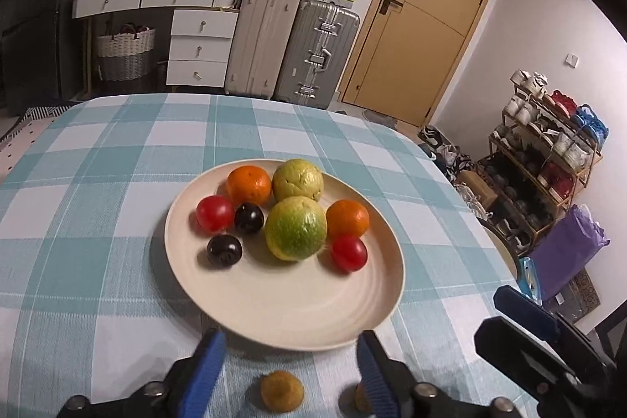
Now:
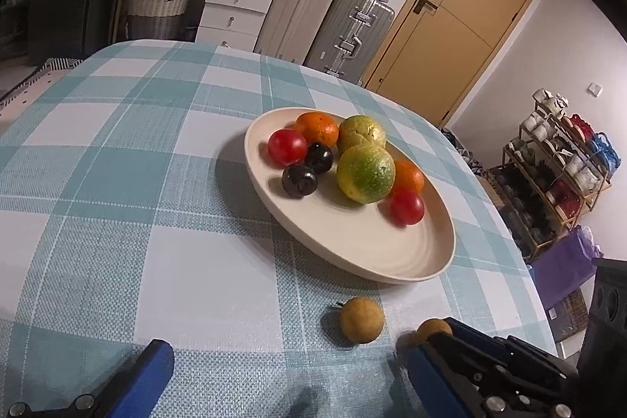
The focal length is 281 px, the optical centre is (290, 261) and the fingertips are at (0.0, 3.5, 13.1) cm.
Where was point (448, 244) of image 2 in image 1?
[396, 284]
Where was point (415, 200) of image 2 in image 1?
[355, 245]
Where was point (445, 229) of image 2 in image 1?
[395, 266]
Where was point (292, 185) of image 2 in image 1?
[215, 258]
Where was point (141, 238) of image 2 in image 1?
[89, 329]
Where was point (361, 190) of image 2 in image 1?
[286, 252]
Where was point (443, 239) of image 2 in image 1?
[394, 279]
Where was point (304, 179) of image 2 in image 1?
[226, 251]
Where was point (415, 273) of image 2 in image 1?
[359, 325]
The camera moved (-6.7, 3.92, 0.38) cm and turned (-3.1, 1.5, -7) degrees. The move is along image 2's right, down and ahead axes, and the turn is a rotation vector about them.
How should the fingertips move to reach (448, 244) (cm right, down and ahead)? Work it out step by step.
In image 1: (396, 284)
Lens distortion: too large to triangulate
Estimated depth ≈ 24.6 cm
Right of the camera ≈ 15.6 cm
Down from the camera ≈ -1.8 cm
From the fingertips = (right, down, depth) - fingertips = (15.6, -1.8, 24.6) - (0.0, 3.5, 13.1) = (15.6, -5.3, 11.5) cm
Between the fingers? no
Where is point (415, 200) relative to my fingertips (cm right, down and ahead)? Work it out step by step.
In image 1: (355, 245)
Lens distortion: too large to triangulate
Estimated depth ≈ 25.3 cm
Right of the camera ≈ 12.3 cm
Down from the camera ≈ -6.1 cm
From the fingertips = (right, down, depth) - fingertips = (12.3, -6.1, 25.3) - (0.0, 3.5, 13.1) = (12.3, -9.6, 12.2) cm
Between the fingers? no
